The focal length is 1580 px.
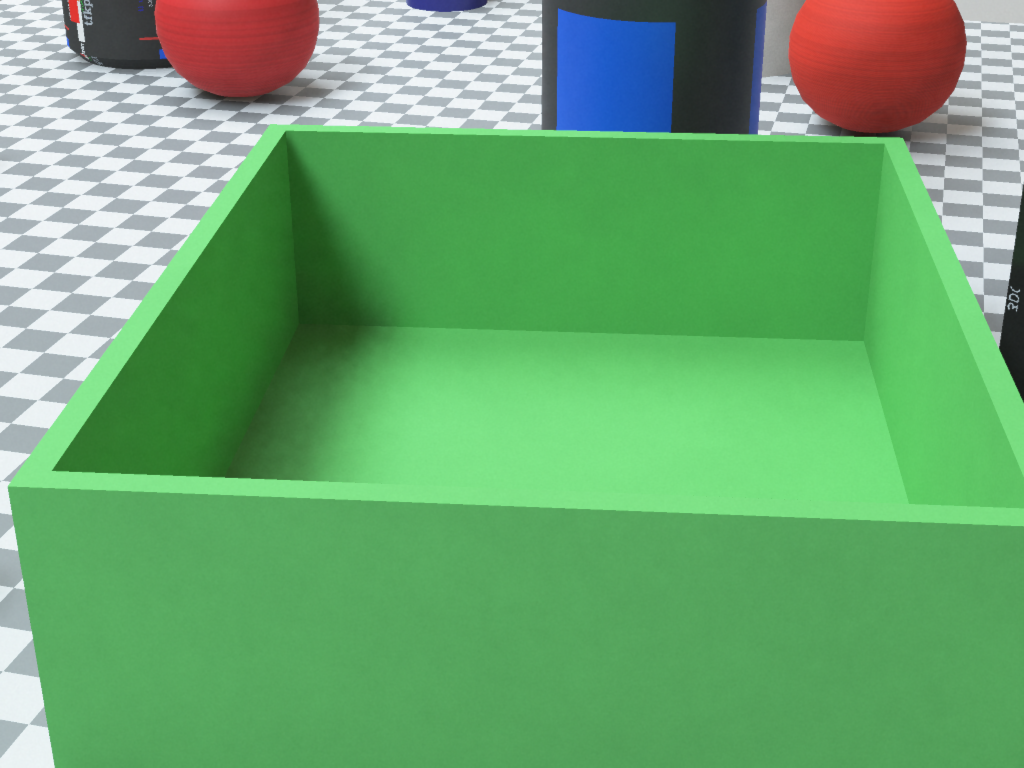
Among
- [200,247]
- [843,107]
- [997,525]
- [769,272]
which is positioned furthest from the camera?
[843,107]

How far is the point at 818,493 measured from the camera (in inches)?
14.75

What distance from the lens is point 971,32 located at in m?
0.779

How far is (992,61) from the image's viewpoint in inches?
28.77

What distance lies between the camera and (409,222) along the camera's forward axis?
1.462 feet

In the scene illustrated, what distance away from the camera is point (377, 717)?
10.94 inches

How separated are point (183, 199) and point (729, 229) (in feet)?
0.724

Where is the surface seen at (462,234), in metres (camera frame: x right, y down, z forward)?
(-0.014, -0.042, 0.446)

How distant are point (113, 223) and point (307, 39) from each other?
15.8cm

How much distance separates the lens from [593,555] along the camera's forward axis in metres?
0.259

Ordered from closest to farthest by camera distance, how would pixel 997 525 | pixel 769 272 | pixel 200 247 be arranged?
pixel 997 525
pixel 200 247
pixel 769 272

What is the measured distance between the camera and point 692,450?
15.49 inches

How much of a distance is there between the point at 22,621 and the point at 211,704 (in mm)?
74

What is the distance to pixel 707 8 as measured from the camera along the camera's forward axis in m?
0.450

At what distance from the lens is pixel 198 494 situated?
26.0cm

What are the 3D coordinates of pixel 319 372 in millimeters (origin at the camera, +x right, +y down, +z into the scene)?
(-53, -3, 434)

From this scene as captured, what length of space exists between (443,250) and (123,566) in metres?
0.199

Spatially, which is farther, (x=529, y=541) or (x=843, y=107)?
(x=843, y=107)

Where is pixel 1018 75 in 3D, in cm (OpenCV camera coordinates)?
(22.7, -13.8, 70.9)

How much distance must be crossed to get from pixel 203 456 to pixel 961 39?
37.7 cm

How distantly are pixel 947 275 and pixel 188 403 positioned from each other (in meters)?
0.168

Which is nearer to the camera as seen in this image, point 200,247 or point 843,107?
point 200,247
